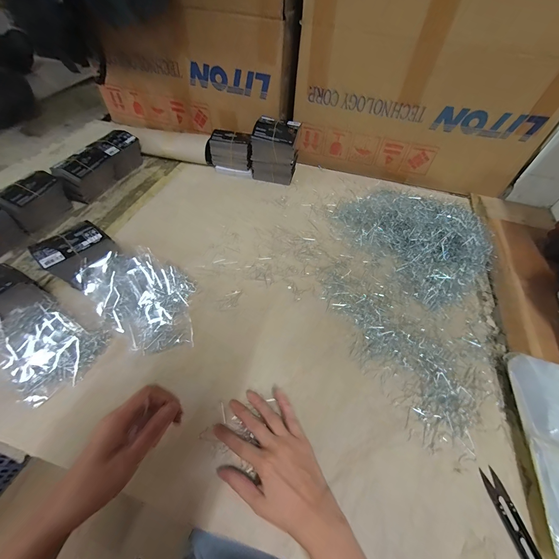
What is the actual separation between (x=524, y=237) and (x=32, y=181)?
106.9 centimetres

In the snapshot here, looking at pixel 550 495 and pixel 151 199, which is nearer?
pixel 550 495

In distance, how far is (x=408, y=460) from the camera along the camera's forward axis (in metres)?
0.349

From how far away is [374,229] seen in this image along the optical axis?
0.580m

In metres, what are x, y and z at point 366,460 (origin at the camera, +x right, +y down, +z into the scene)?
(0.110, 0.230, 0.342)

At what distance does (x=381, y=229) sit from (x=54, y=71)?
1399 millimetres

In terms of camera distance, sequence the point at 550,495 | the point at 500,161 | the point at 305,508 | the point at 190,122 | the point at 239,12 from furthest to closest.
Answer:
the point at 190,122
the point at 500,161
the point at 239,12
the point at 550,495
the point at 305,508

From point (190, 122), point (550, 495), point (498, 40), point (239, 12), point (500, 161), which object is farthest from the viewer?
point (190, 122)

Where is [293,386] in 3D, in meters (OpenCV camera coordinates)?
(0.021, 0.155, 0.391)

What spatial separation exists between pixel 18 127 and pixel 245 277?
37.91 inches

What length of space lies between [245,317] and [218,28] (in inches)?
24.67

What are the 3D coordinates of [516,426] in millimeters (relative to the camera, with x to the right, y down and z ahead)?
(334, 207, 381)

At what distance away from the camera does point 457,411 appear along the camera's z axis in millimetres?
386

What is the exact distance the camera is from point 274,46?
1.944 feet

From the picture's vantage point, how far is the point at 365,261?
1.823 feet

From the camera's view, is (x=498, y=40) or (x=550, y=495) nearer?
(x=550, y=495)

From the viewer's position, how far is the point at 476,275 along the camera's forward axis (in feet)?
1.783

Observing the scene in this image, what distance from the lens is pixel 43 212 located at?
545 mm

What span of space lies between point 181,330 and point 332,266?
0.303 metres

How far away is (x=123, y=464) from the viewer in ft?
0.779

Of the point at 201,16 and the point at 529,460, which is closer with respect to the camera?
the point at 529,460

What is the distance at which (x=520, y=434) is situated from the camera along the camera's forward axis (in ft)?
1.228

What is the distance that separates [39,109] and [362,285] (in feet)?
3.779
